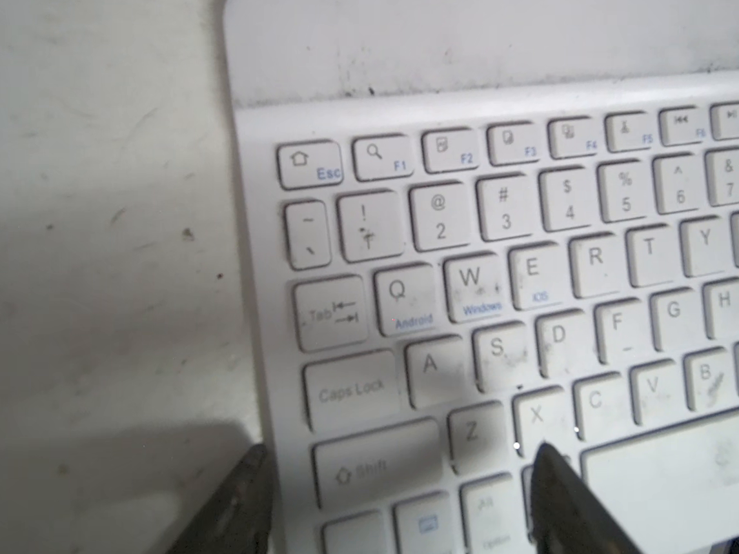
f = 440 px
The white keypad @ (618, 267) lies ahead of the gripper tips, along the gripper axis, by 3.1 cm.
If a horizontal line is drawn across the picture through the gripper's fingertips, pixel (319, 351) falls above it.
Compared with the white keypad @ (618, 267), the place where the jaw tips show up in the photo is lower.
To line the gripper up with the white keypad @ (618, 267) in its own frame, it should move 5.6 cm to the right and 2.8 cm up.
